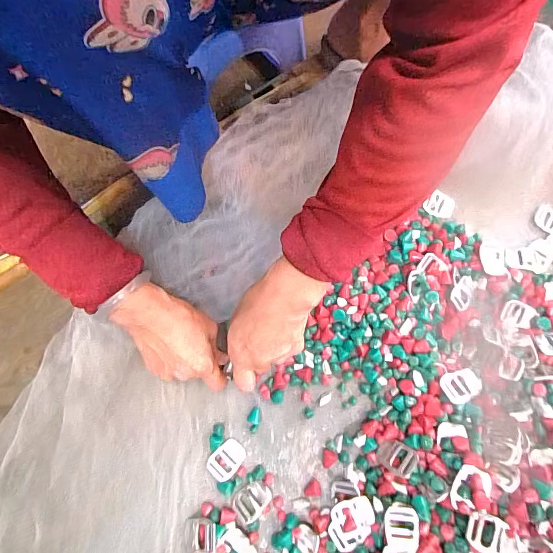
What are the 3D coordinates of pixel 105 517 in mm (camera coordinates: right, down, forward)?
(-162, 228, 362)

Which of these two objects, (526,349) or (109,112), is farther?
(526,349)

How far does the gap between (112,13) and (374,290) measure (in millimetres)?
342

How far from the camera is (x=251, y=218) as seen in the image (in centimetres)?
33.4

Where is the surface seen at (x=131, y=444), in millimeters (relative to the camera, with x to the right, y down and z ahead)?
(-146, 168, 384)

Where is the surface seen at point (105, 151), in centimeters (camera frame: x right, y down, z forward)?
(-30.1, -22.0, 67.5)

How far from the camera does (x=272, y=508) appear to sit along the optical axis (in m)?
0.385

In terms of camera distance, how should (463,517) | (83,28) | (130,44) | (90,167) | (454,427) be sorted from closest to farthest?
(83,28) < (130,44) < (463,517) < (454,427) < (90,167)

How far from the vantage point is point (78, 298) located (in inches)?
12.76

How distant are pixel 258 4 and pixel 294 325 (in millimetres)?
335

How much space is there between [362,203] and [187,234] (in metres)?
0.156

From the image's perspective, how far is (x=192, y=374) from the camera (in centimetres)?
37.2

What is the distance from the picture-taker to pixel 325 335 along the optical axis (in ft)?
1.383

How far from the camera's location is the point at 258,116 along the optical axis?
335 mm

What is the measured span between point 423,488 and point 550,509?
0.330 ft

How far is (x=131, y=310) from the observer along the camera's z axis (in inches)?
13.60

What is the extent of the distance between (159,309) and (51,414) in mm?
143

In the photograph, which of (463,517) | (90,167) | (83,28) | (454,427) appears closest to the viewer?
(83,28)

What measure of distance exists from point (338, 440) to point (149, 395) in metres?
0.204

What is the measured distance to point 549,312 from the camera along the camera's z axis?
16.95 inches

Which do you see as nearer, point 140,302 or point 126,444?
point 140,302

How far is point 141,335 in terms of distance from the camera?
36.3 cm

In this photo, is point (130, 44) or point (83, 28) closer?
point (83, 28)
